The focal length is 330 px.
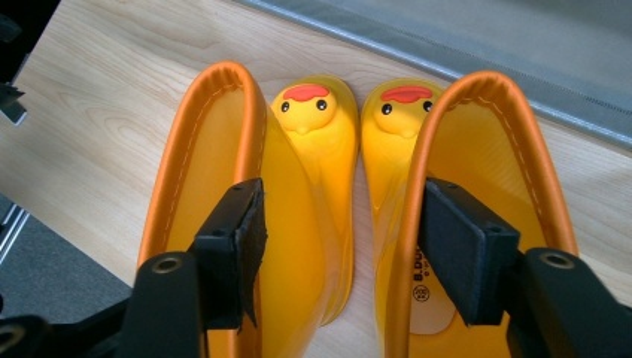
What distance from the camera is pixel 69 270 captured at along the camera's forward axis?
1106 millimetres

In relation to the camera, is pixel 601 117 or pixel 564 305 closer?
pixel 564 305

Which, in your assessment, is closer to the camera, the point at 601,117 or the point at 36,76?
the point at 601,117

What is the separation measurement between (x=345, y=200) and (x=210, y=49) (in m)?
0.216

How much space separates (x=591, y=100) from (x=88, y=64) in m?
0.499

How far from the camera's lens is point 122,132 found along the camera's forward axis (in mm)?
346

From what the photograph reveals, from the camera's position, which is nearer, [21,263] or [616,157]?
[616,157]

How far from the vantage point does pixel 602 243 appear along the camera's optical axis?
242mm

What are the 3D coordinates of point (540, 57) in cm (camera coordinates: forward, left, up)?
(27.0, -18.9, 10.2)

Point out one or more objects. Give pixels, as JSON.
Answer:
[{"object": "yellow boots", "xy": [313, 185]}]

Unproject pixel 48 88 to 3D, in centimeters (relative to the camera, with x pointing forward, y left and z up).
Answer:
(37.7, 31.3, 10.5)

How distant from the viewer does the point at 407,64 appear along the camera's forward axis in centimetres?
29.3

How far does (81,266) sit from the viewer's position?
109.9 cm

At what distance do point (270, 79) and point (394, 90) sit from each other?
4.99 inches

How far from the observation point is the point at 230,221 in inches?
3.01

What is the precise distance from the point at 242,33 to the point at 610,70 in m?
0.327

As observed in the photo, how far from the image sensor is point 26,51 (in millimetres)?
402

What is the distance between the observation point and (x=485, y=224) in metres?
0.071
